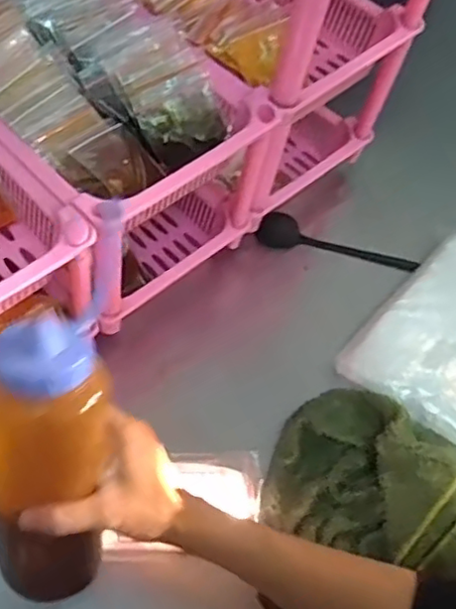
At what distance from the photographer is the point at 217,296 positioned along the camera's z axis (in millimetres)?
732

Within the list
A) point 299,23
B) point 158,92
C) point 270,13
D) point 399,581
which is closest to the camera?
point 399,581

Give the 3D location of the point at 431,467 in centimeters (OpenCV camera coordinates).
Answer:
(16.4, 13.6, 54.7)

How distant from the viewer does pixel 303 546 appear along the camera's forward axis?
1.387ft

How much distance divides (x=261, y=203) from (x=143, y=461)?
0.336 metres

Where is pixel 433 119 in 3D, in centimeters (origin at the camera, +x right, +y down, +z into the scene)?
(36.8, -33.8, 125.8)

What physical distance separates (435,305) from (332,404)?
15.9 cm

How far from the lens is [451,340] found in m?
0.670

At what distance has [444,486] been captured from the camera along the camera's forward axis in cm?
53.6

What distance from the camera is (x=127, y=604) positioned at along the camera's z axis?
0.520 metres

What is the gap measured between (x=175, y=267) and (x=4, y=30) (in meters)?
0.279

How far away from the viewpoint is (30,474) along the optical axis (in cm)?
38.7

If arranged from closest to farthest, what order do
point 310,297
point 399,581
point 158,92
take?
1. point 399,581
2. point 158,92
3. point 310,297

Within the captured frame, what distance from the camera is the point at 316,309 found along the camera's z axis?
0.716 m

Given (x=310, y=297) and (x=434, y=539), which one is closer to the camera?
(x=434, y=539)

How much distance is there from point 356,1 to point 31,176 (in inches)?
15.46

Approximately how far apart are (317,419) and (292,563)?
7.80 inches

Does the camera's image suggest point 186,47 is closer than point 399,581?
No

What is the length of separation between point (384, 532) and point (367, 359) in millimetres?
171

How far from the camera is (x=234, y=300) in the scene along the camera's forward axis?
73.1 centimetres

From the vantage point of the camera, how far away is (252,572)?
41.5 cm

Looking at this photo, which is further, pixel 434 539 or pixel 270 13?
pixel 270 13

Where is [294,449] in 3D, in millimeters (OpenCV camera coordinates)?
(58, 133, 580)
